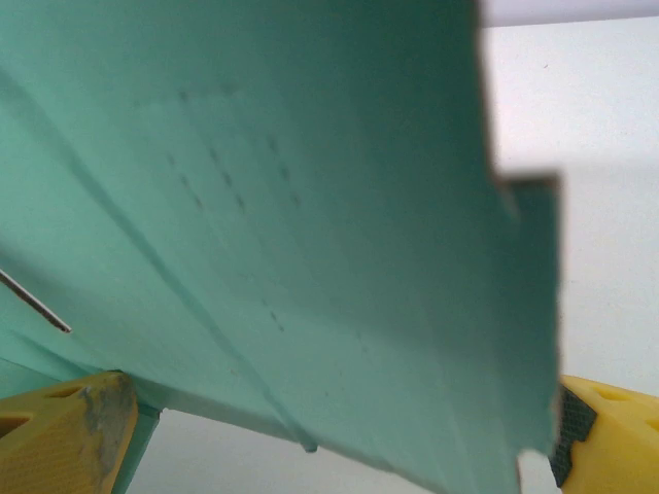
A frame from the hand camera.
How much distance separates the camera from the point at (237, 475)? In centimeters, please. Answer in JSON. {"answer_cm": 19.7}
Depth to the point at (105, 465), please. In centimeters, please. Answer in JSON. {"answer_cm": 8.5}
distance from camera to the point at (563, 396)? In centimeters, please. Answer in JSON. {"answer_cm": 8.3}
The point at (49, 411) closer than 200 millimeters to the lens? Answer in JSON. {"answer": true}
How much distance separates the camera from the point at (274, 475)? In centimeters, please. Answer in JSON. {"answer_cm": 19.4}
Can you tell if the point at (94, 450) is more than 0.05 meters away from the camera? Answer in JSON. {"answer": true}
